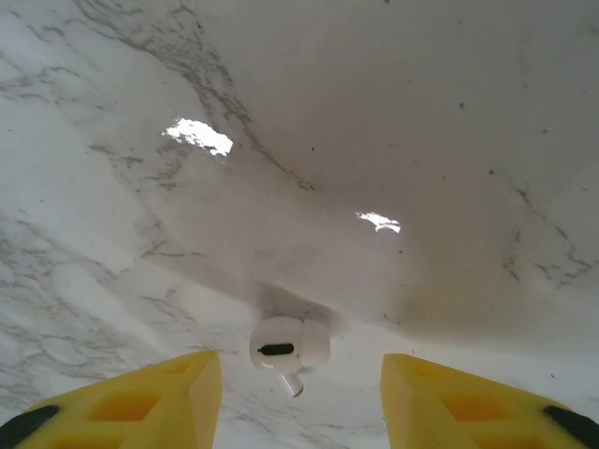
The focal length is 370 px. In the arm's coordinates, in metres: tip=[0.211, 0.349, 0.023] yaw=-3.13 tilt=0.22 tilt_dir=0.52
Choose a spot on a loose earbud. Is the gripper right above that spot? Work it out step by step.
Loose earbud: at (287, 348)
Where the gripper would land: (304, 353)
Offset right in the picture ≈ -0.004 m
Offset up in the picture ≈ 0.003 m
Picture right, in the arm's axes = (cos(yaw), sin(yaw)) = (cos(-3.13), sin(-3.13)) = (-1.000, -0.012)
Picture up, in the arm's axes = (-sin(yaw), cos(yaw)) = (0.012, -1.000)
Move = offset right × picture right + offset up × picture up = -0.004 × (-1.000, -0.012) + 0.003 × (0.012, -1.000) = (0.004, -0.003) m
Goal = tip + move = (0.211, 0.349) + (0.004, -0.003) = (0.215, 0.346) m
Distance to move = √(0.004² + (-0.003)²) = 0.005 m
Lined up (within 0.02 m)? 0.005 < 0.02, so yes
